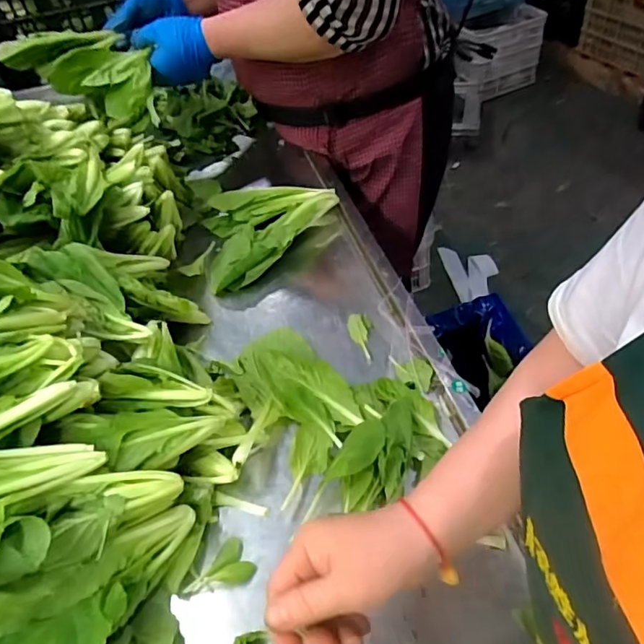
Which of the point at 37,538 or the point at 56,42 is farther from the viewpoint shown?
the point at 56,42

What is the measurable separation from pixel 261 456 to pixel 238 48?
538 millimetres

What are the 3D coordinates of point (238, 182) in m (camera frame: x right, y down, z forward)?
(-0.134, -0.228, 0.871)

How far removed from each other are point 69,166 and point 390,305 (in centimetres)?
43.7

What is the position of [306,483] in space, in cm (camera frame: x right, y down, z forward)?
(-1.3, 15.4, 48.9)

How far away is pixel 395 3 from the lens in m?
0.629

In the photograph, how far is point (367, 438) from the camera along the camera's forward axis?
1.558 feet

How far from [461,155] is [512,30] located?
0.583 metres

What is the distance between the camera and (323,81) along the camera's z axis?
771 millimetres

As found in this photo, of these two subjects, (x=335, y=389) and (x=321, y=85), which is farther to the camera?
(x=321, y=85)

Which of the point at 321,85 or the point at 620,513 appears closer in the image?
the point at 620,513

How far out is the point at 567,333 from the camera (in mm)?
352

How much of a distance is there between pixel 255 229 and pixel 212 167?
205mm

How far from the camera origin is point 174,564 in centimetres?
45.3

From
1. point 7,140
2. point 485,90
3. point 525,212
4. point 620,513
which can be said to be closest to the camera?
point 620,513

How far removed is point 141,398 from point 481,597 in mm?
352

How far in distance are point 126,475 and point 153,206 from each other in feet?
1.282

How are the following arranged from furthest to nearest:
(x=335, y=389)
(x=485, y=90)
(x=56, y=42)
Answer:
1. (x=485, y=90)
2. (x=56, y=42)
3. (x=335, y=389)

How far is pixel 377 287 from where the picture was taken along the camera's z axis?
660 millimetres

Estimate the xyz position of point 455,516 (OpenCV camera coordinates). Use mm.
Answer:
(87, 126, 326)

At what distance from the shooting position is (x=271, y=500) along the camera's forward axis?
48.7 cm

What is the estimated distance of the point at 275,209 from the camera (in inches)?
30.37

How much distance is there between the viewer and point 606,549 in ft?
0.702
